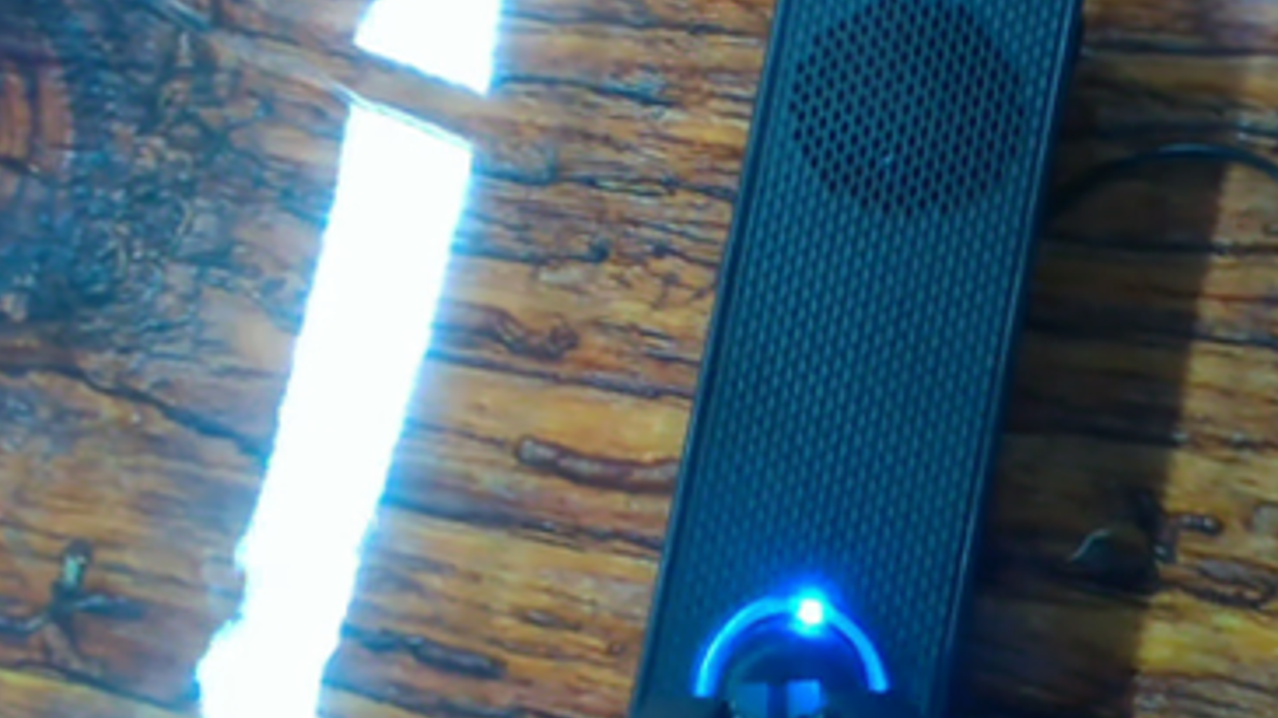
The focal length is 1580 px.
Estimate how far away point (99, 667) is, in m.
0.384
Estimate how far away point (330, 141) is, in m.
0.389
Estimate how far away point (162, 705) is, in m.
0.380
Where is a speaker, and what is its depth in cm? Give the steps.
Location: (838, 467)
Endpoints: (717, 282), (1013, 341)
Span in pixels = sqrt((1013 - 717)**2 + (341 - 282)**2) = 302 px
True span ~ 5.7 cm
Distance from the camera = focal length * true span / span in pixels = 1580 * 5.7 / 302 = 29.8 cm
